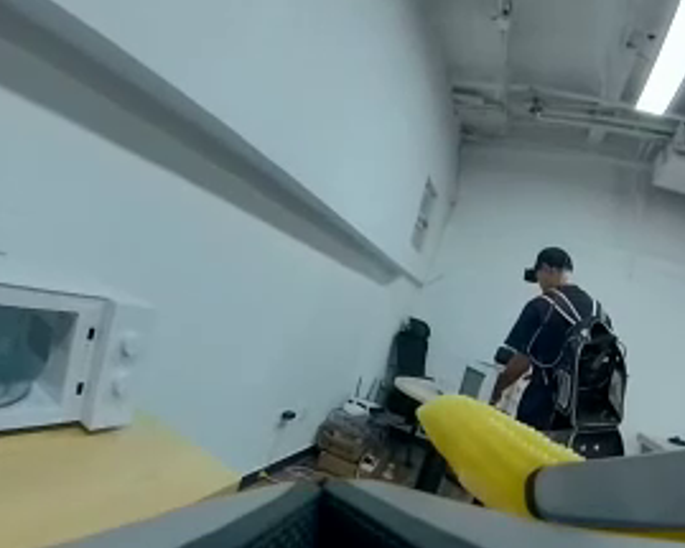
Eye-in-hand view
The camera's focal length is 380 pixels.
What's the distance to the spot at pixel (446,174) from the camera position? In cm, please. No need to be exact. Write numbers in words.
=> three hundred sixty-three centimetres
Camera distance of the spot at pixel (204,80)? In cm, please. No need to be exact. Write numbers in words.
=> ninety-five centimetres
Need depth of the spot at pixel (627,406) from the camera. In cm, please. No need to be exact. Write numbers in words.
=> three hundred centimetres
